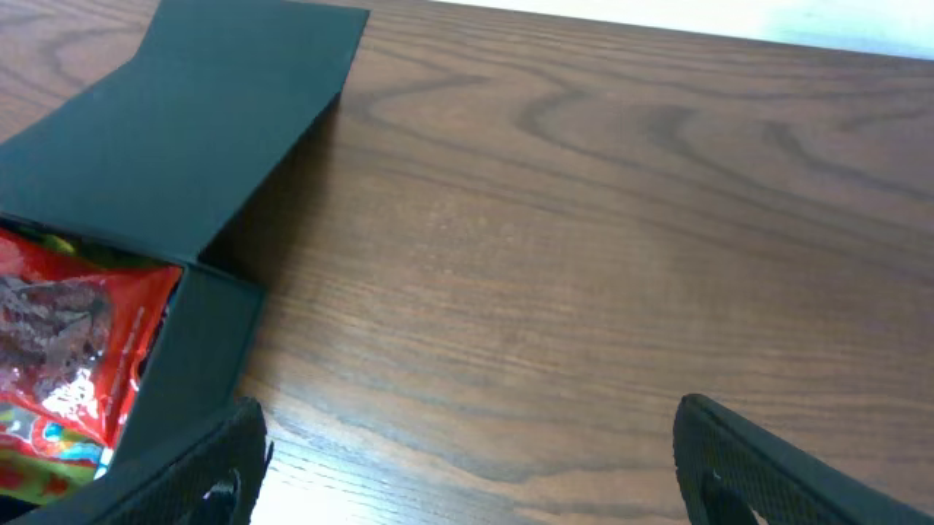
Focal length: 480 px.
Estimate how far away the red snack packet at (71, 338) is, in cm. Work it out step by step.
Physical size ~ 9.2 cm
Edge pixels: (54, 420), (87, 264)
Size in pixels = sqrt((87 - 54)**2 + (420 - 264)**2) = 159 px
Depth = focal length * physical size / size in pixels = 480 * 9.2 / 159 = 27.8 cm
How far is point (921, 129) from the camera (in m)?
0.306
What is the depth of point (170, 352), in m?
0.263
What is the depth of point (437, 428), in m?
0.301
